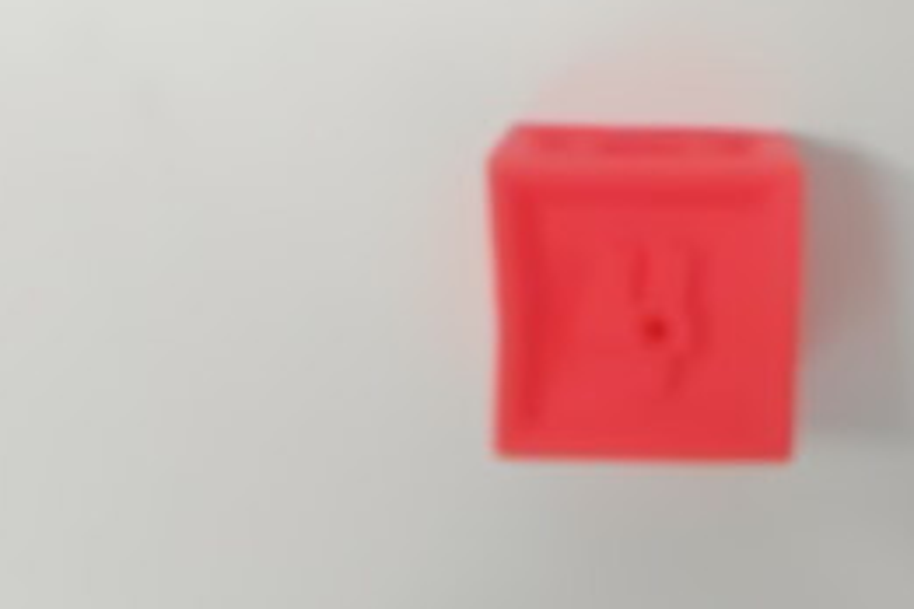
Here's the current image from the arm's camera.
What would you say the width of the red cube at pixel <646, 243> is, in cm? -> Somewhere near 5.2 centimeters.
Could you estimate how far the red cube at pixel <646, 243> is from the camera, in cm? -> It's roughly 30.5 centimeters from the lens.
